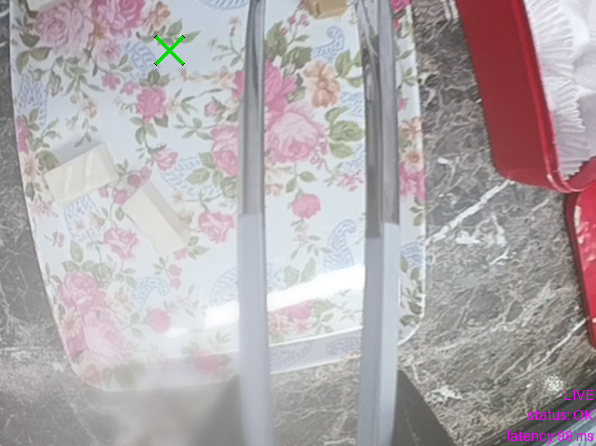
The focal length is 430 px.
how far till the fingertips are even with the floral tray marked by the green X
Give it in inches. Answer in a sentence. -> The gripper's remaining advance to be level with the floral tray marked by the green X is 5.9in.
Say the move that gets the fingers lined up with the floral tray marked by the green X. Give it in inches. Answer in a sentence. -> In the wrist camera view, aligning the jaws with the floral tray marked by the green X takes a move of 2.9in to the left and 2.2in up.
